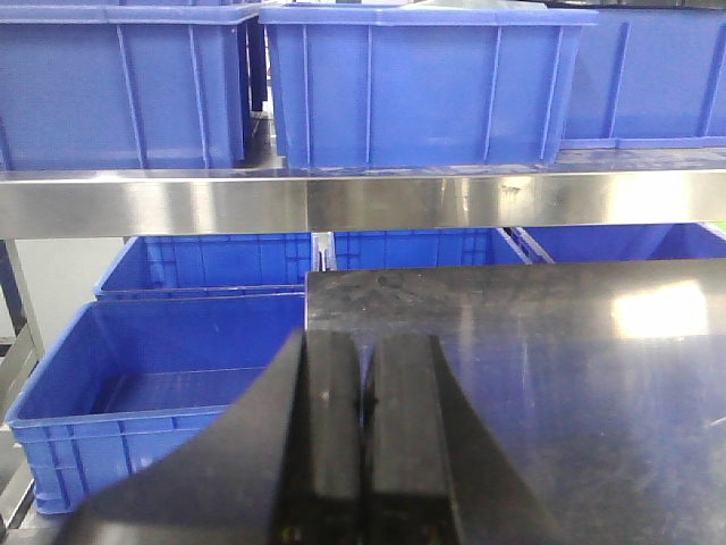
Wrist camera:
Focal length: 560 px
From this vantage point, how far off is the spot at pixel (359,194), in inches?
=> About 22.3 in
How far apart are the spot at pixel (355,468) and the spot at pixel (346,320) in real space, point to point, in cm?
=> About 46.2 cm
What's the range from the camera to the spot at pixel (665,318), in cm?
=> About 54.8 cm
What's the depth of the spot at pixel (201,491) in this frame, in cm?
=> About 6.4 cm
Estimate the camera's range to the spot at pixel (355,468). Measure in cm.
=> About 8.2 cm
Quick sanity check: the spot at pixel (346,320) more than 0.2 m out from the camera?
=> Yes
